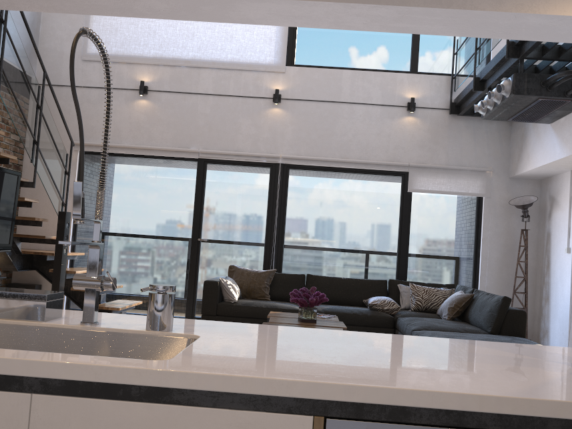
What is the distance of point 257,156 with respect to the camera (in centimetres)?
751

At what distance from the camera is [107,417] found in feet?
3.95

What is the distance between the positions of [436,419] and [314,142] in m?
6.47

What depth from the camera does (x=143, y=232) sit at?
299 inches

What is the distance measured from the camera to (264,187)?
7581 mm

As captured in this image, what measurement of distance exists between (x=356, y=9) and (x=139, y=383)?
7.89 ft

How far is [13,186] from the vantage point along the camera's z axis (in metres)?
5.56

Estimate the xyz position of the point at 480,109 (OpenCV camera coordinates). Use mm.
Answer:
(1992, -1071, 6023)

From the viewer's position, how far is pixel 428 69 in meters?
7.57

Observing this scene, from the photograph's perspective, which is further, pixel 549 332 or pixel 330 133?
pixel 330 133

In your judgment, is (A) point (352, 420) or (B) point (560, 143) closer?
(A) point (352, 420)

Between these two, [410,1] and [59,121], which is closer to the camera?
[410,1]

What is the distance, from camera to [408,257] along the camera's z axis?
7446 mm

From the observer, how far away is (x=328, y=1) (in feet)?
9.78

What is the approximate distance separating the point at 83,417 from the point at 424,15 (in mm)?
2597

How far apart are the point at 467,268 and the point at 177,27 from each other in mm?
4815

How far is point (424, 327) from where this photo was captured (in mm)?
5230

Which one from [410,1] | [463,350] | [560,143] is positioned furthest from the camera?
[560,143]

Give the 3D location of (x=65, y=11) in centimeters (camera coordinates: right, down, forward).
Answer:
(-124, -115, 337)

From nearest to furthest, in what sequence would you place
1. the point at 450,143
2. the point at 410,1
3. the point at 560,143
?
the point at 410,1, the point at 560,143, the point at 450,143

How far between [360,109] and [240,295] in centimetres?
283

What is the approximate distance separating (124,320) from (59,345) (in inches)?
8.9

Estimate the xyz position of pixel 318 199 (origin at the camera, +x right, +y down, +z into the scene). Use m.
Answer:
(0.41, -0.20, 7.54)
